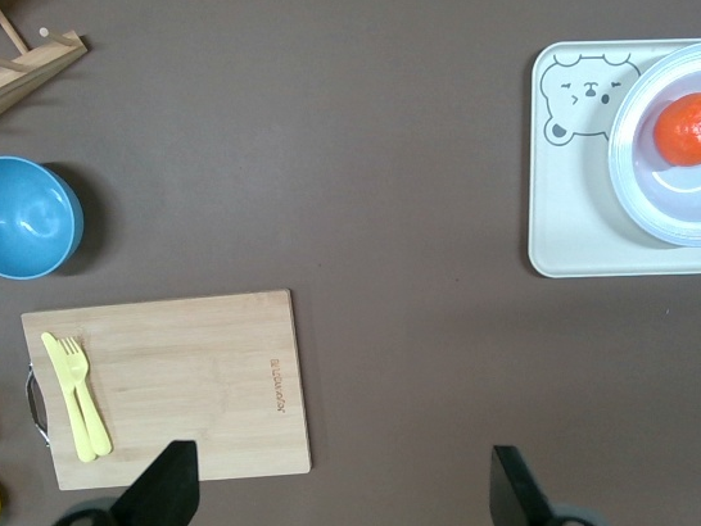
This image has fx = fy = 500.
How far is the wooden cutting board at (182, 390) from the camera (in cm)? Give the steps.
True span ≈ 32.3 cm
Opposite edges: (46, 402), (299, 381)
Span in the image = √((299 - 46)² + (402 - 381)²) = 254 px
Depth = focal length × true span / span in the image = 500 × 32.3 / 254 = 63.6 cm
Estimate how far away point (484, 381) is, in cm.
62.7
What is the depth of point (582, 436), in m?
0.638
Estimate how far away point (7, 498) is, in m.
0.660
